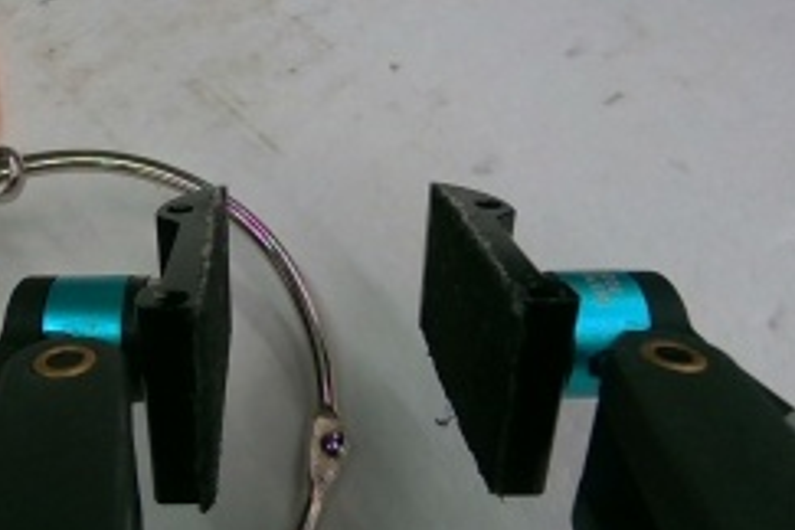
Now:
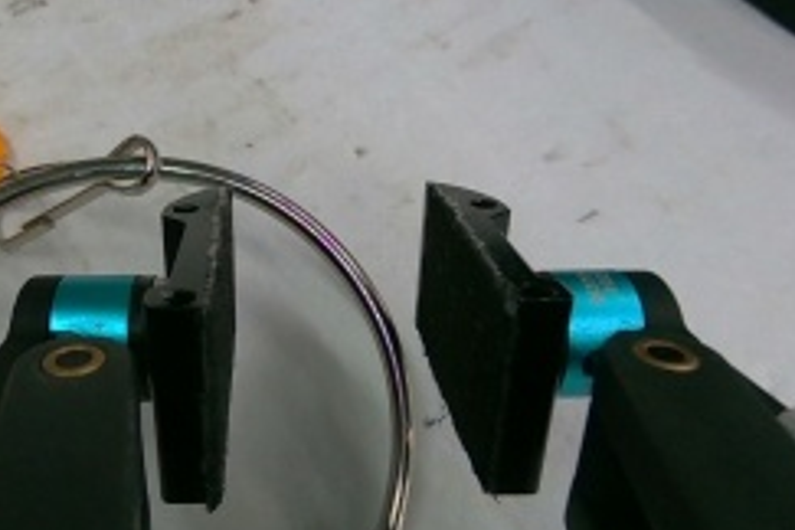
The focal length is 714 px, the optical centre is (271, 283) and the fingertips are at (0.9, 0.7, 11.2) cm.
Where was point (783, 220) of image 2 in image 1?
out of view
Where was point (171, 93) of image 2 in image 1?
[216, 35]
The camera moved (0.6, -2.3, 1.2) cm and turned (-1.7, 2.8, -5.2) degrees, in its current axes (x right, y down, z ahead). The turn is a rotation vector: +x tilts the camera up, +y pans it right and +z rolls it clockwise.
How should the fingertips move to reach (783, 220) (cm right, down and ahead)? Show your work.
Same point in image 1: out of view, so can't triangulate
Depth by eye ≈ 13.4 cm
Right of the camera = (x - centre x) × depth / focal length = (783 - 271) × 13.4 / 714 = 9.6 cm
Down from the camera = (y - centre y) × depth / focal length = (220 - 283) × 13.4 / 714 = -1.2 cm
Offset = (right, down, depth) - fingertips = (9.6, -1.2, 13.4) - (0.9, 0.7, 11.2) = (8.7, -1.9, 2.2) cm
Would the fingertips close on that exact spot? no
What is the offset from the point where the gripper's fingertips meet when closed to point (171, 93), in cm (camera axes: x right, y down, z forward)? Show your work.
Same point in image 1: (216, 35)
Lens distortion: small
Without the rotation = (216, 35) rotated by (1.7, -2.8, 5.2) degrees = (204, 4)
Shift in y = 4 - 93 = -89 px
Pixels from centre = 4 - 283 = -279 px
Depth = (focal length × move down - pixels from centre × move ahead) / shift = (714 × (-2.3) - (-279) × 1.2) / (-89) = (-1642.2 - (-334.8)) / (-89) = -1307.4 / (-89) = 14.7 cm
Right of the camera = (x - centre x) × depth / focal length = (171 - 271) × 14.7 / 714 = -2.1 cm
Down from the camera = (y - centre y) × depth / focal length = (93 - 283) × 14.7 / 714 = -3.9 cm
Offset = (right, down, depth) - fingertips = (-2.1, -3.9, 14.7) - (0.9, 0.7, 11.2) = (-3.0, -4.6, 3.5) cm
Would the fingertips close on that exact spot? no
